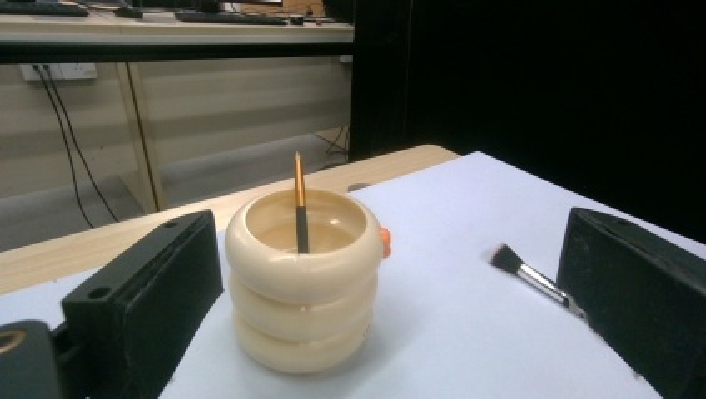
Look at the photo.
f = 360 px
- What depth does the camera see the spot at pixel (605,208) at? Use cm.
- 50.1 cm.
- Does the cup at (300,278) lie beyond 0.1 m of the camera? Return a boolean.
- True
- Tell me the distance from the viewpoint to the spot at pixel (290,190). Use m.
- 0.262 m.
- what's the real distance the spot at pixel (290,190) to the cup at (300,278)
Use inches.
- 3.3 in.
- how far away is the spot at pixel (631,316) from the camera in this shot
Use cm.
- 7.3 cm.
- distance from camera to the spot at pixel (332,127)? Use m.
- 1.900 m.
